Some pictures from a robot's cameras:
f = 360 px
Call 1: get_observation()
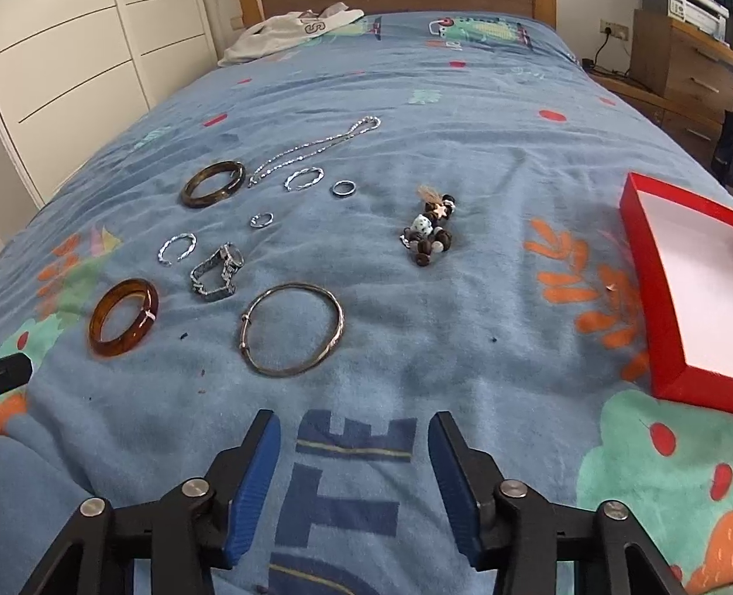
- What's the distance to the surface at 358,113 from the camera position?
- 45.3 cm
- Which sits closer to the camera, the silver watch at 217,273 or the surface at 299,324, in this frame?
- The surface at 299,324
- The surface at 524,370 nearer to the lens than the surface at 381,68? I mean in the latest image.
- Yes
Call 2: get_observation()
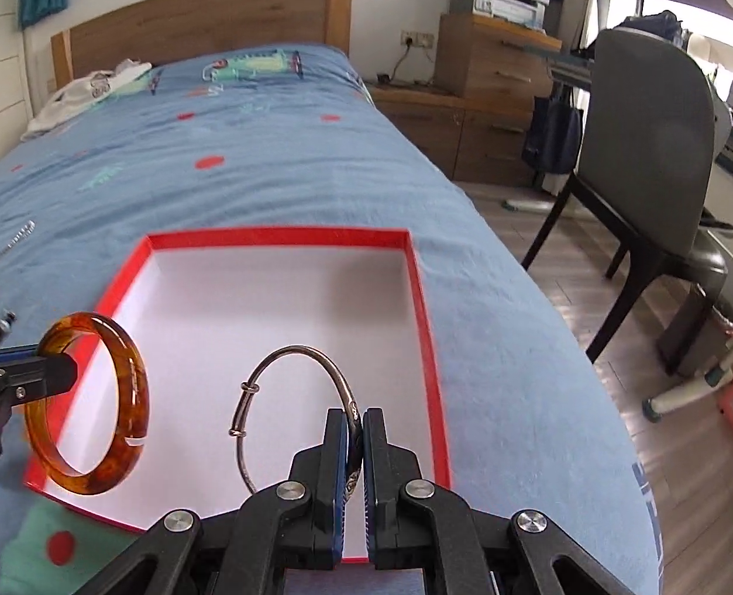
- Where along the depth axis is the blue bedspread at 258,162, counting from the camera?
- 44.8 cm
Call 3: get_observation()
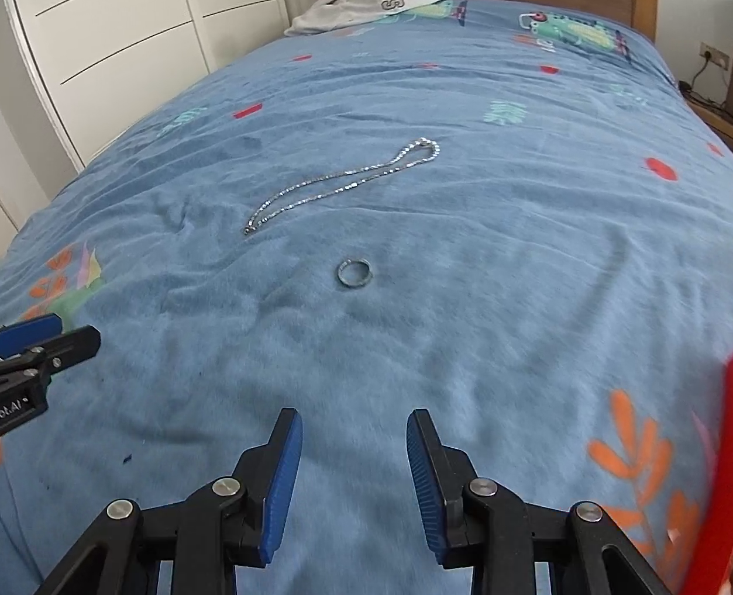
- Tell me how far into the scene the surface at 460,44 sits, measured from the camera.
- 66.9 cm
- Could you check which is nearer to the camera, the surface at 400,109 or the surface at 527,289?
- The surface at 527,289
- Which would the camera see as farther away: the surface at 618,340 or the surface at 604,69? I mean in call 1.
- The surface at 604,69
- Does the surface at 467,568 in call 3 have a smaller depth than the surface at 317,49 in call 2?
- Yes
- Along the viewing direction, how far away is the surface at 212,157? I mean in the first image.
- 41.5 cm
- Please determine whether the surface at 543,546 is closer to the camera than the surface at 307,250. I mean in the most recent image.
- Yes
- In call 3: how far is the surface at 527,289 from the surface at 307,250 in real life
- 14.3 cm
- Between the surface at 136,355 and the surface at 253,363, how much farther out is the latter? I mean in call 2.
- 9.3 cm
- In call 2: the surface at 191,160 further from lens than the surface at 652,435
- No
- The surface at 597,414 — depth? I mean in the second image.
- 19.6 cm
